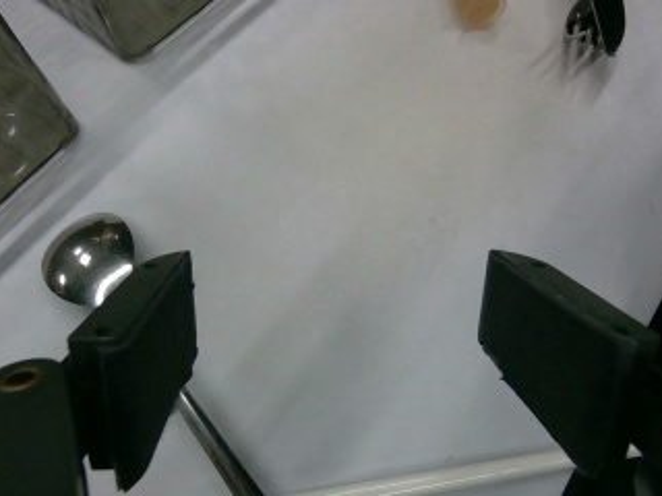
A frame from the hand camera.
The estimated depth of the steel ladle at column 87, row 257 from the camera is 16.6 cm.
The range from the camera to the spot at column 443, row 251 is 18.6 cm.
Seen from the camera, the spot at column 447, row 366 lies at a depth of 16.8 cm.
